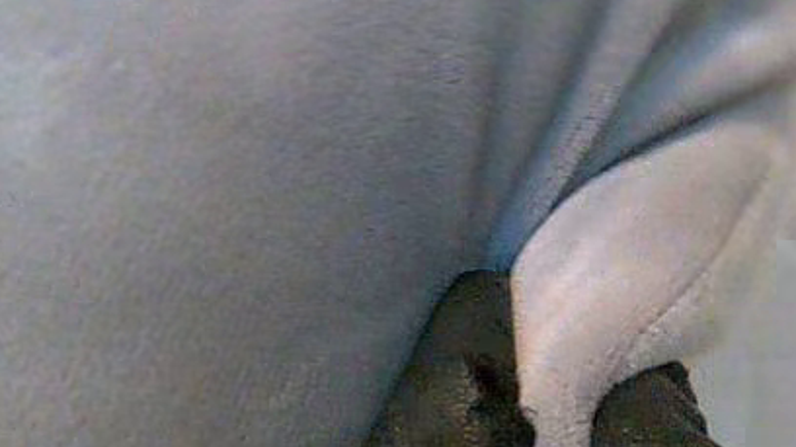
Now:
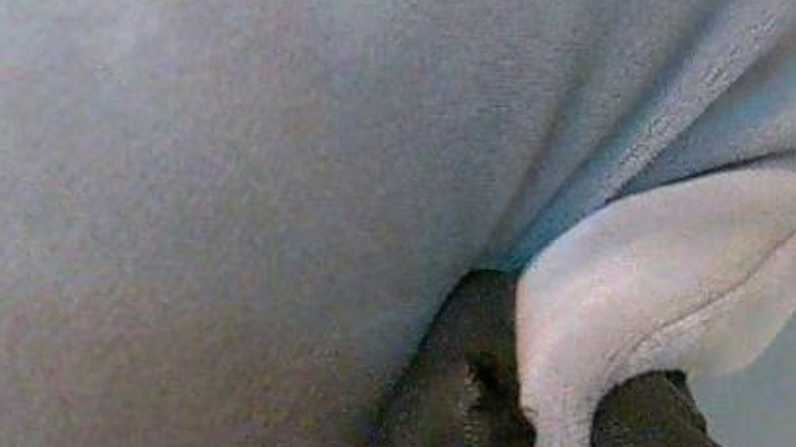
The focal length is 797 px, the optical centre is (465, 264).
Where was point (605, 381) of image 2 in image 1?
moved
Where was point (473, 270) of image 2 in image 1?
moved
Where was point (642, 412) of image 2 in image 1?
on the gripper
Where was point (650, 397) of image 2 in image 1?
on the gripper
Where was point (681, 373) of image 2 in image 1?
on the gripper
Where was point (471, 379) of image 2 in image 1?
on the gripper
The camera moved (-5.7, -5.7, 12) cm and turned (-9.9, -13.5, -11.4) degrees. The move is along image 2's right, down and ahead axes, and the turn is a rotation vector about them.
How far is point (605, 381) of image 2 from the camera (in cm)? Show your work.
In image 1: it moved, so can't triangulate
Depth ≈ 7.3 cm
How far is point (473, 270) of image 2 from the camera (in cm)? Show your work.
In image 1: it moved, so can't triangulate
Depth ≈ 8.5 cm
